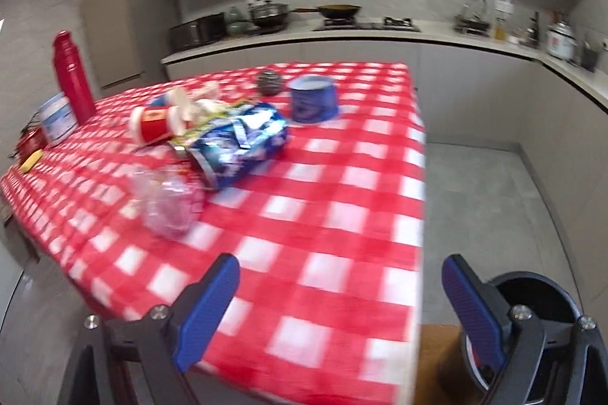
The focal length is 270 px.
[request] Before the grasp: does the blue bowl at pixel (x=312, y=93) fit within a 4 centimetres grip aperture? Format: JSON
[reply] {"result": false}
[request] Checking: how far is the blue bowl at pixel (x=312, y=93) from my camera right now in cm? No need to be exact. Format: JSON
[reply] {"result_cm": 35}
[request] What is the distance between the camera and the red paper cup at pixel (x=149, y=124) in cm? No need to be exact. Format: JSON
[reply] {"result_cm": 34}
